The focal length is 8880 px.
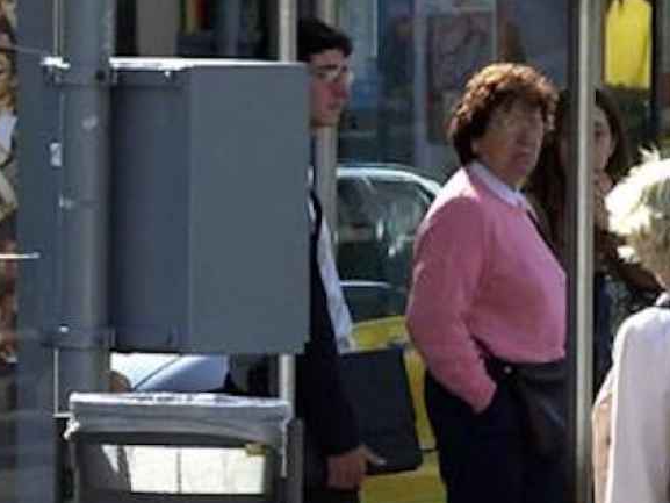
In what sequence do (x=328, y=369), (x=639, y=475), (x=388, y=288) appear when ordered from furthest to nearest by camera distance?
(x=388, y=288), (x=328, y=369), (x=639, y=475)

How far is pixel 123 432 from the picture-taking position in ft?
53.1

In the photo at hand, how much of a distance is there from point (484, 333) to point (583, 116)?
1.85 feet

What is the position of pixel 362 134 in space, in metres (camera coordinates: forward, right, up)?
(25.31, 0.08, 0.33)

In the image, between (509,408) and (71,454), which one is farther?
(509,408)

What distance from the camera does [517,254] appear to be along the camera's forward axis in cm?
2071

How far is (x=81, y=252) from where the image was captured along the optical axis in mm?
15925

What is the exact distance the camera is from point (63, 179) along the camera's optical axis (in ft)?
52.7

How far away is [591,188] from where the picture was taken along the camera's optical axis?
21.1 m

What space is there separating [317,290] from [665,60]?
20.7 feet

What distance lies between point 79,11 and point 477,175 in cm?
496

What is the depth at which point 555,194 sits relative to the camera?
21669 mm

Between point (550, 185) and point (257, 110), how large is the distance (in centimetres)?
576

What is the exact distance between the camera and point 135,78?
1605cm

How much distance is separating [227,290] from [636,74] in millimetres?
9118

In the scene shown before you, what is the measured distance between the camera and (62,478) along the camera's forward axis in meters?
16.5

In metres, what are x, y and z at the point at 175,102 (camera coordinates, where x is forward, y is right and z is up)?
(15.90, -0.28, 0.27)

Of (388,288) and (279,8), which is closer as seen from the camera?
(279,8)

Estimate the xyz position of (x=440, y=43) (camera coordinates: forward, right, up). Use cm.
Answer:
(2576, 31, 60)

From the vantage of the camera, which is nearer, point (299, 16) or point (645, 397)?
point (645, 397)

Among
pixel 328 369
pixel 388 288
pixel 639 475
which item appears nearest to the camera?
pixel 639 475

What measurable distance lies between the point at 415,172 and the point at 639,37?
759mm

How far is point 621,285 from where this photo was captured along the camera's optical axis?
21887mm
